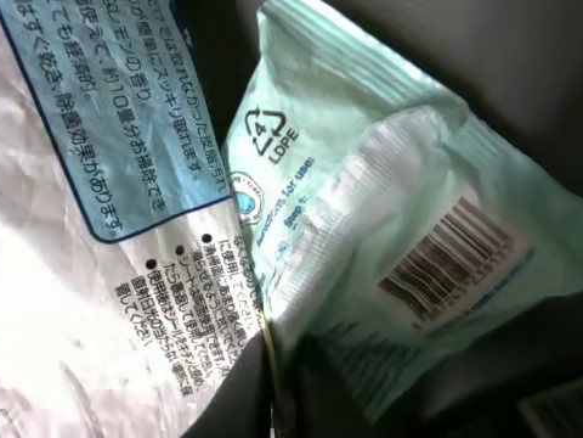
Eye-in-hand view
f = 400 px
Operator: Guess how far the surface at (333, 326) is from the lens. Give it in centimetres.
Robot: About 9.4 cm.
Operator: How far is the surface at (552, 159) from where the picture was taken? Give it in centimetres.
Robot: About 9.0 cm.
Operator: Judge whether the surface at (519, 54) lies more than 5.6 cm away from the camera. (Y/N)
Robot: Y.
Operator: So how far is the surface at (333, 326) from the surface at (552, 159)? Give it in centimetres.
Robot: About 6.2 cm.
